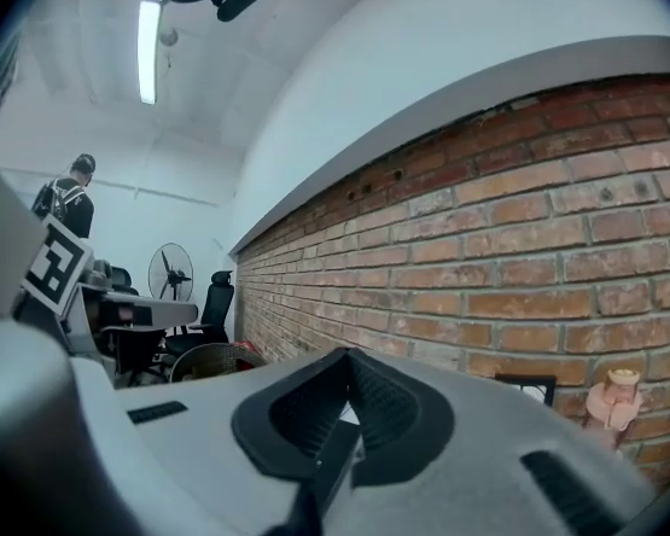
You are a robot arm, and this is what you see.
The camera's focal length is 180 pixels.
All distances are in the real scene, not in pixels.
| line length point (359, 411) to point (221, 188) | 3223 mm |
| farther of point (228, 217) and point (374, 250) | point (228, 217) |
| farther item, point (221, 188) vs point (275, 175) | point (221, 188) |
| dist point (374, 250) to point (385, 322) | 201 mm |
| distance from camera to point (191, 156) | 2177 mm |
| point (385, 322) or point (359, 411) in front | point (359, 411) |
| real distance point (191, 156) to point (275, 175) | 2629 mm |
